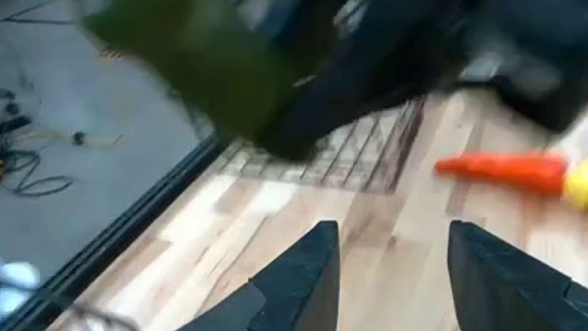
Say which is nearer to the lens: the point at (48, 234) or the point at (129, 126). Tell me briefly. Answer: The point at (48, 234) sits closer.
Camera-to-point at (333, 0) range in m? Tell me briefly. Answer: That's 0.21 m.
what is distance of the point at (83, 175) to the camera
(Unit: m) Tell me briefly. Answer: Somewhere near 2.38 m.
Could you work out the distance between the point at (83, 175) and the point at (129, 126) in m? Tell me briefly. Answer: They're about 0.42 m apart.
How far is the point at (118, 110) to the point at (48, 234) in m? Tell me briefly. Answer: About 1.05 m, straight-line.
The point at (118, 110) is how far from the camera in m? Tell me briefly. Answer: Roughly 2.91 m.
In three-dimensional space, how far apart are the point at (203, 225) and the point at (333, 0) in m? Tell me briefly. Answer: Approximately 0.39 m.
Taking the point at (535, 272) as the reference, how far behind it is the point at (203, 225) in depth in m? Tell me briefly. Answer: It's 0.48 m farther away.
